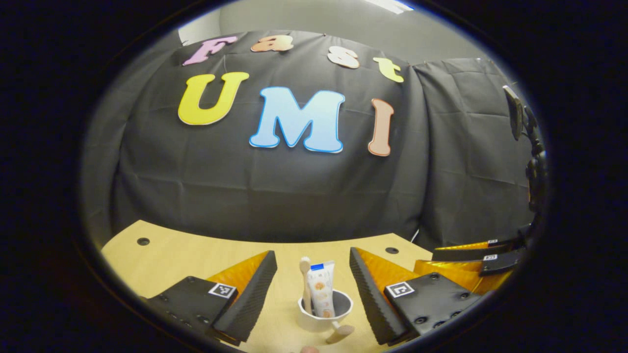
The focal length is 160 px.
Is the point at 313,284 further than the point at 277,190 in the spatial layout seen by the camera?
No

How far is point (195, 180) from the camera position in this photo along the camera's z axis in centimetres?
56.8

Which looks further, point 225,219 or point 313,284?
point 225,219

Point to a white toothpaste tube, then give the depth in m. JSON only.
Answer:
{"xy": [321, 289], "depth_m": 0.184}

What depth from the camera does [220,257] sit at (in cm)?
37.5

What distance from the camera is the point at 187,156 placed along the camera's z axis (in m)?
0.545

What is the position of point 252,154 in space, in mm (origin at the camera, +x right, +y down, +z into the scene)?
(-270, -132, 644)

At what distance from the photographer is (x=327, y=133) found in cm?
72.4

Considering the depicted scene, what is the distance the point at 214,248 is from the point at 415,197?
3.751 feet

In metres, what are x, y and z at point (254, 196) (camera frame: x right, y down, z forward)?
(-0.265, 0.080, 0.660)

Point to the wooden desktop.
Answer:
[171,250]

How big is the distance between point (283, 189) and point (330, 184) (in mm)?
228

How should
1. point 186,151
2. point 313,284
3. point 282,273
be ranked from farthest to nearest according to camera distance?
point 186,151, point 282,273, point 313,284

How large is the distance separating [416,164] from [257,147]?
0.944m

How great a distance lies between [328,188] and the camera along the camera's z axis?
29.81 inches

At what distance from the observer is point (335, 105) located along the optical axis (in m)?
0.719

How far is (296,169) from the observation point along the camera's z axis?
2.311 ft

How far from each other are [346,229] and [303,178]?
40.3cm

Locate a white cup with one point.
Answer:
[324, 316]

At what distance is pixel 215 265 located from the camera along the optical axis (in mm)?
326
